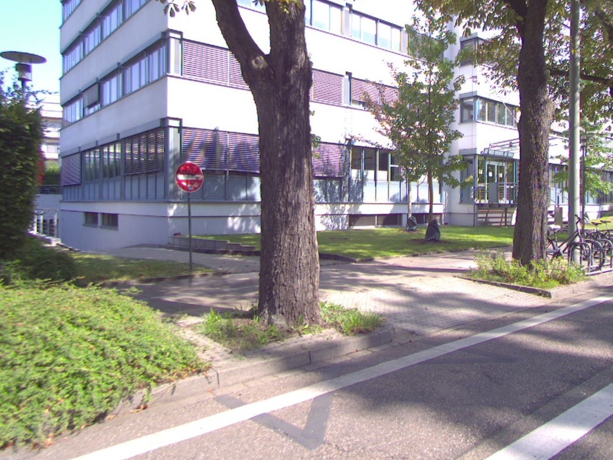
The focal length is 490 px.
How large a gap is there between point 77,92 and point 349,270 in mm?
22681

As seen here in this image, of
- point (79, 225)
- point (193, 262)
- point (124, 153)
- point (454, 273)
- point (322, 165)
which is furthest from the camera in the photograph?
point (79, 225)

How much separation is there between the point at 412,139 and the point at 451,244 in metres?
3.73

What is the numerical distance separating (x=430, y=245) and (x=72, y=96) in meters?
22.7

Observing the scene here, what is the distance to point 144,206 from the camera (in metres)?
19.3

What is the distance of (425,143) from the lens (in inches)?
593

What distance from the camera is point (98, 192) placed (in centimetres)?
2478

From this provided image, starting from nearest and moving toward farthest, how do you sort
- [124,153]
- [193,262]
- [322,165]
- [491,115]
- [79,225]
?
[193,262], [124,153], [322,165], [79,225], [491,115]

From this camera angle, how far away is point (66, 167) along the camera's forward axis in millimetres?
29654

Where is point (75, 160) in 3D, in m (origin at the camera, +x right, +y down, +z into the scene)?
(-12.71, -3.73, 27.96)

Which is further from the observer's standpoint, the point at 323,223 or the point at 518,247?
the point at 323,223

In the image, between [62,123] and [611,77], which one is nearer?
[611,77]

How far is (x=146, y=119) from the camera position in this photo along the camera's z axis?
18963mm

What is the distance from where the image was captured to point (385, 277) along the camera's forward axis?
9.55m

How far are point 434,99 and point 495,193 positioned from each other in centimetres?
1115

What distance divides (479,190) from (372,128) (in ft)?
23.6

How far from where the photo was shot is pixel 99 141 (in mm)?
23898

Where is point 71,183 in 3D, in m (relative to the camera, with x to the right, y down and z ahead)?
(-13.28, -2.55, 28.74)

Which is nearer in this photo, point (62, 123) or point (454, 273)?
point (454, 273)

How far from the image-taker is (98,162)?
2445 cm

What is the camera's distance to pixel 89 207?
2575 centimetres

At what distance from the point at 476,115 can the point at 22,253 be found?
22822mm

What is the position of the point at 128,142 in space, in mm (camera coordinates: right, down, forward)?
(-7526, -3577, 21212)
